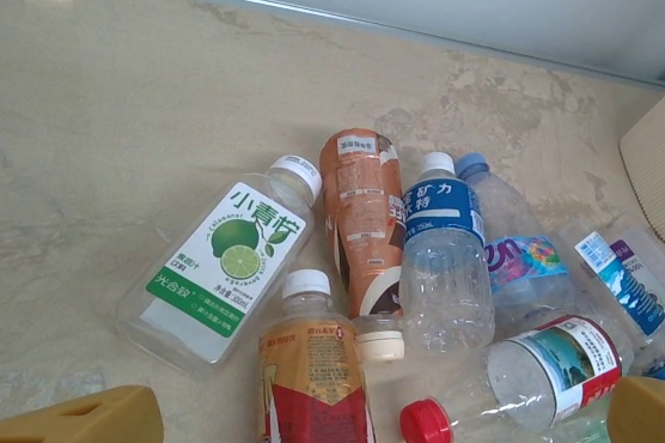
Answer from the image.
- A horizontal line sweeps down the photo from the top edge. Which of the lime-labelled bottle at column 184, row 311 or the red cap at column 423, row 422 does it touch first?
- The lime-labelled bottle.
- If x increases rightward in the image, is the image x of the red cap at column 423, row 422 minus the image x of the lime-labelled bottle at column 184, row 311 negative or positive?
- Positive.
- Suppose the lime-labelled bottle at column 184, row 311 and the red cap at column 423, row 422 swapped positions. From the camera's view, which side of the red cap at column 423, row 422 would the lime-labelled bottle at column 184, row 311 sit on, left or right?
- Right.
